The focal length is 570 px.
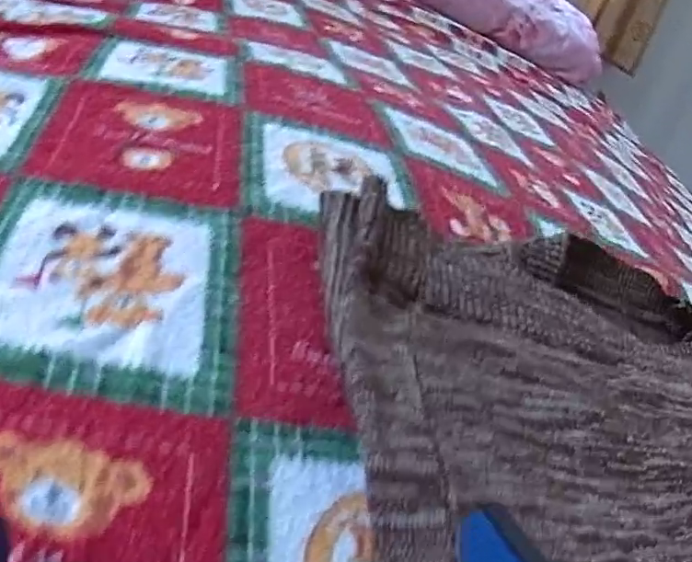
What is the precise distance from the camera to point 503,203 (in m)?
0.355

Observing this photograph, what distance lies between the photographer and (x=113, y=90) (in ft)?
0.887

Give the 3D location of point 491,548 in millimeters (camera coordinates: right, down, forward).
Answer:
(32, 53, 103)

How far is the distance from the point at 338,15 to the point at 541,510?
0.636 m

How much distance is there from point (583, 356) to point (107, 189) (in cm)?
21.8

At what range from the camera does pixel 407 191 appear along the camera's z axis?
297mm

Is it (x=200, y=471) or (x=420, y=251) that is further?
(x=420, y=251)

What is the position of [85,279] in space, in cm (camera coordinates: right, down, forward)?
(-8.5, -0.2, 17.1)

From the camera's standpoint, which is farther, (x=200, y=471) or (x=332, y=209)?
(x=332, y=209)

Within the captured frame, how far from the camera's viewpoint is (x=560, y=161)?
560 millimetres

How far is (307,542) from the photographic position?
0.135 m

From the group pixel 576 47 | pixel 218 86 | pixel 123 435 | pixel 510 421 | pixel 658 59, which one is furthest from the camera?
pixel 658 59

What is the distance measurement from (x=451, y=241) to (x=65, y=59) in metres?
0.238

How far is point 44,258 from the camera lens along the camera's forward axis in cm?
16.9

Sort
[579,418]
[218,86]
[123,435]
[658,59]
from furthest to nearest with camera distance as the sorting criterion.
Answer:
[658,59], [218,86], [579,418], [123,435]

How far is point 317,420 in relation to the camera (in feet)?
0.547

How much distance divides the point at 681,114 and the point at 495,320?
229.4 centimetres

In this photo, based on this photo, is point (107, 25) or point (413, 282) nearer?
point (413, 282)

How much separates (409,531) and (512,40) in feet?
4.189

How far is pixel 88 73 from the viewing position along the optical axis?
27.9 cm

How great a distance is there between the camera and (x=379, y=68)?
20.69 inches

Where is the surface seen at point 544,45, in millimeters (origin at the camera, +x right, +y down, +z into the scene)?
(487, -557, 1199)

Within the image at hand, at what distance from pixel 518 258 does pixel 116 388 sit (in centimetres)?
20.0
